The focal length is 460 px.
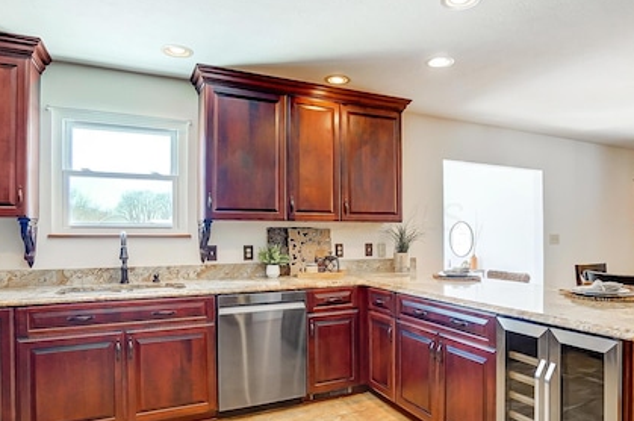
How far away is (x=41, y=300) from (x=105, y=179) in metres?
1.05

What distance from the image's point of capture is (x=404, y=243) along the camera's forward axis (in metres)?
4.30

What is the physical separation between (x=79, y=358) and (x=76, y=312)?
0.88ft

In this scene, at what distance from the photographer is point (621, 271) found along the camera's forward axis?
19.3ft

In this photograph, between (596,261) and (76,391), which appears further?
(596,261)

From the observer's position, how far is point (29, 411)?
2.77 m

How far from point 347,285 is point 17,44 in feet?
8.52

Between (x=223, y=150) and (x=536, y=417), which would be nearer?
(x=536, y=417)

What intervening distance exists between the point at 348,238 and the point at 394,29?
2016 mm

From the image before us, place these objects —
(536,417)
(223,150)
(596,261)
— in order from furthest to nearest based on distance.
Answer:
(596,261) > (223,150) > (536,417)

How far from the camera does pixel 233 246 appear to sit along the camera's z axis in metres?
3.81

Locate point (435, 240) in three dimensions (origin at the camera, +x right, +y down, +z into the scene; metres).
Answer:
(1.22, 0.30, 4.57)

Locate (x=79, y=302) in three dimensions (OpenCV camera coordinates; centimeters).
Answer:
(-137, 54, 285)

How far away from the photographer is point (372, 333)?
11.1ft

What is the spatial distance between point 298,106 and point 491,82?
1.52 meters

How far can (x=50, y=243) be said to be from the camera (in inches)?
133

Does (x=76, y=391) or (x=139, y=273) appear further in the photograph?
(x=139, y=273)

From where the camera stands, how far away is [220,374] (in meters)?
3.12

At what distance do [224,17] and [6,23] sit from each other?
126cm

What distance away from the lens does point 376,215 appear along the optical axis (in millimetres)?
3906

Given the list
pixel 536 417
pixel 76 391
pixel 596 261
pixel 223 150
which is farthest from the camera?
pixel 596 261

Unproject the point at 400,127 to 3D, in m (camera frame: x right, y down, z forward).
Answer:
(0.75, -0.73, 4.03)

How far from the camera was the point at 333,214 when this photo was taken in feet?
12.3
